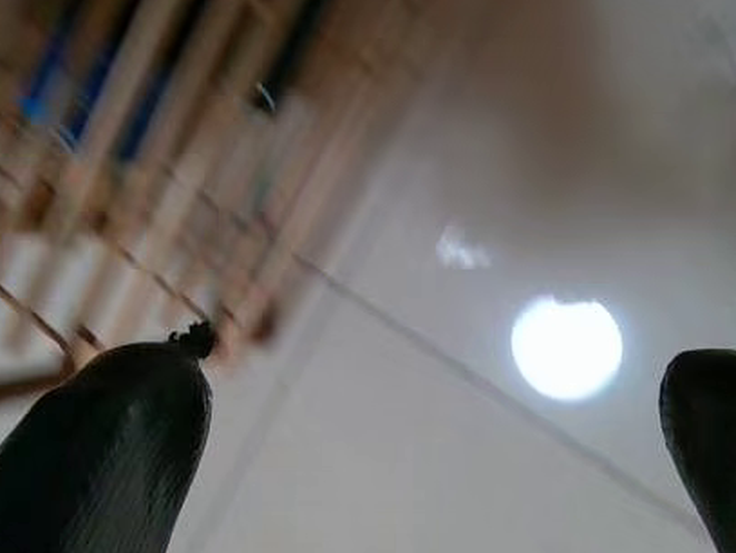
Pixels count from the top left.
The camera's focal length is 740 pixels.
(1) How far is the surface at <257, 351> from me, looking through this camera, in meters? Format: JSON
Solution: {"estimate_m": 0.751}
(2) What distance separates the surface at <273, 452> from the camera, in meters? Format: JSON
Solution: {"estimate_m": 0.762}
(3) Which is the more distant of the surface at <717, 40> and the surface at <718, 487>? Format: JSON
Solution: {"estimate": "surface at <717, 40>"}
